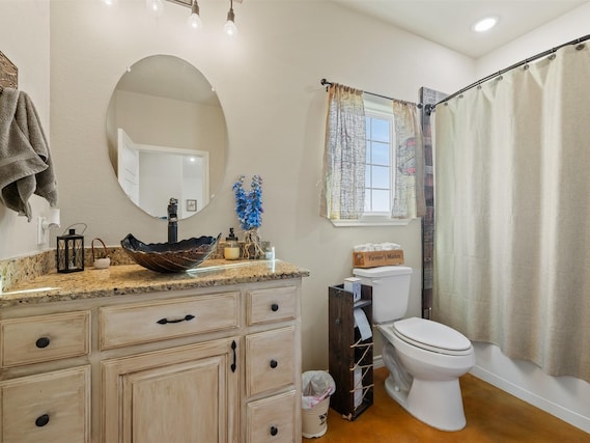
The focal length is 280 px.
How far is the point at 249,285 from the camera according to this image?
3.93 ft

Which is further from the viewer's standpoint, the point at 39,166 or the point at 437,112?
the point at 437,112

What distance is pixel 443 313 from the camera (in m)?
2.34

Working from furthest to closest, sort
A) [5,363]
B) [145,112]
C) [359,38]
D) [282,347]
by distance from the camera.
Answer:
[359,38]
[145,112]
[282,347]
[5,363]

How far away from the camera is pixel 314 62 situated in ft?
6.42

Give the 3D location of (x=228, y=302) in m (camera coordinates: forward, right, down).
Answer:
(1.15, -0.27, 0.33)

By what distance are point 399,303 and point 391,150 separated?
125 centimetres

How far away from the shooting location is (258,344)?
1.21 metres

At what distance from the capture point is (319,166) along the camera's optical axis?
198 cm

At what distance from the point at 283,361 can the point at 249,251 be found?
641mm

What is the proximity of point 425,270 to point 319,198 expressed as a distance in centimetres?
122

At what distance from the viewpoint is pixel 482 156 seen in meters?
2.07

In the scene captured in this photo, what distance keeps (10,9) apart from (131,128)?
0.56 m

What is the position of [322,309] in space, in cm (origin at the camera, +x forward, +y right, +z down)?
(200, 20, 64)

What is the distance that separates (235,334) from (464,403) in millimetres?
1728

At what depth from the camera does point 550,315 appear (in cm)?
161

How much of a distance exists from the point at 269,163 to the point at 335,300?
99 centimetres

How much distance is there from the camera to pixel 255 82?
1772 millimetres

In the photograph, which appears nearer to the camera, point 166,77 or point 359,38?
point 166,77

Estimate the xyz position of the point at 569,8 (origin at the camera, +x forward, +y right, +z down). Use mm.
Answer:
(1970, 1990, -1538)

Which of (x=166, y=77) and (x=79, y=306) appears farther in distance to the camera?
(x=166, y=77)

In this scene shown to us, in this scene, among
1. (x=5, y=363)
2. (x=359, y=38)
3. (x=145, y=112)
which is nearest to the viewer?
(x=5, y=363)

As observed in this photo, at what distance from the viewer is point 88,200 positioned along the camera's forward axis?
4.64ft
